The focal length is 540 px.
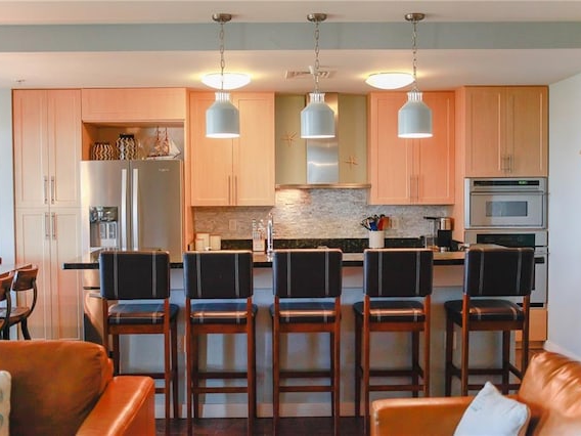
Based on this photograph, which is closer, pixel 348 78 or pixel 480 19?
pixel 480 19

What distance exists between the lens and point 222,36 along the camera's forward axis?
344cm

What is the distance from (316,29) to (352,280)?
1.62 meters

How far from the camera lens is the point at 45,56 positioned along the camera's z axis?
11.5ft

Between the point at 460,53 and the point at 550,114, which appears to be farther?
the point at 550,114

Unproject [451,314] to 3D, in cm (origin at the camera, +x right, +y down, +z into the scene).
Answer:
(94, 56, 314)

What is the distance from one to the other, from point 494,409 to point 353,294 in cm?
163

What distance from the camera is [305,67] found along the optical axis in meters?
3.92

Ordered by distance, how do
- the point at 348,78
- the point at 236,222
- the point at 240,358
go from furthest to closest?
1. the point at 236,222
2. the point at 348,78
3. the point at 240,358

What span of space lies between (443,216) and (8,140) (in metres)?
4.10

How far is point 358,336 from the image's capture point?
3.20m

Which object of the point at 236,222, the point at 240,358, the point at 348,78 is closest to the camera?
the point at 240,358

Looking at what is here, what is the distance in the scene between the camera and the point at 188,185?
4.89 metres

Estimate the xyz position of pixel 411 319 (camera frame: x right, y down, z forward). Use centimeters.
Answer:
(66, 55, 291)

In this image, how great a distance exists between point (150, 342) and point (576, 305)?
3.37 metres

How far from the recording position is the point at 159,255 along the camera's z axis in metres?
2.78

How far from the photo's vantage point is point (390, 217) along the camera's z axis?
543 cm

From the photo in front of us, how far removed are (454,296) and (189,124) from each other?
2.83 metres

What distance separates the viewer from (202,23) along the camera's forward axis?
11.2 ft

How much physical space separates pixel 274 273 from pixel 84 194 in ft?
8.17

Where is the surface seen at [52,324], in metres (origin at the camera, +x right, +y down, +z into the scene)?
(-2.09, 0.94, 4.68)

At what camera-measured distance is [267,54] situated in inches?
140
